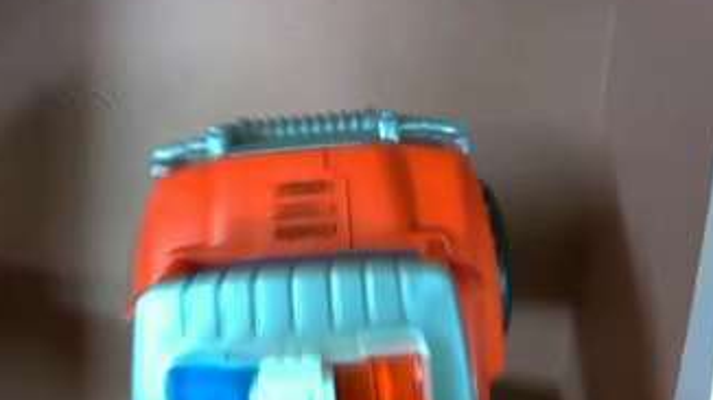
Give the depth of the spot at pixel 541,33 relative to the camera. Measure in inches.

7 in

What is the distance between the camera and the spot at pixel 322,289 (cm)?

9 cm

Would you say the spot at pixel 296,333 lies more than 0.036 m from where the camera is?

yes

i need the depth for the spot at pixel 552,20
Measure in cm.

19 cm

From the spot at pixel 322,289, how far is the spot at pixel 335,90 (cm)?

12 cm

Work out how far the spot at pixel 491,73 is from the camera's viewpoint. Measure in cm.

19 cm

